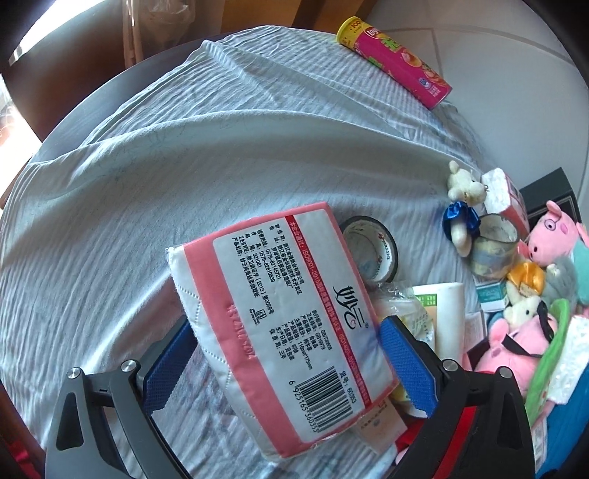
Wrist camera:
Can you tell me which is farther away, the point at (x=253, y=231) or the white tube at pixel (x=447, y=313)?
The white tube at pixel (x=447, y=313) sits farther back.
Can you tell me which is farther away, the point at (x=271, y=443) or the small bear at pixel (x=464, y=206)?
The small bear at pixel (x=464, y=206) sits farther back.
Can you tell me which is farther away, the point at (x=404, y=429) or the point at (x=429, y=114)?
The point at (x=429, y=114) sits farther back.
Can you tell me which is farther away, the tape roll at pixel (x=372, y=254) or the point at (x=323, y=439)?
The tape roll at pixel (x=372, y=254) sits farther back.
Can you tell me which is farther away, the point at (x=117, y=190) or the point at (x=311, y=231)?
The point at (x=117, y=190) sits farther back.
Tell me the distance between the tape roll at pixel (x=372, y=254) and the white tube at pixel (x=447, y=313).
About 0.073 m, straight-line.
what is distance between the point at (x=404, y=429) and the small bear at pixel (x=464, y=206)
Around 0.213 m.
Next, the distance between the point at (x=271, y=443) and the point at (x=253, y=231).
Looks like 0.098 m.
